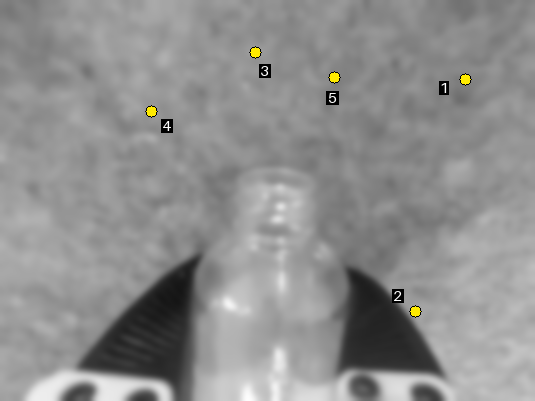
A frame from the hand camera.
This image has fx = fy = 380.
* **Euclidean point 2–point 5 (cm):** 9.0
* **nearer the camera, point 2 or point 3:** point 3
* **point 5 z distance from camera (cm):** 10.9
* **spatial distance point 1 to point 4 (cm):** 9.2
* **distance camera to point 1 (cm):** 10.8
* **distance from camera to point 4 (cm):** 11.4
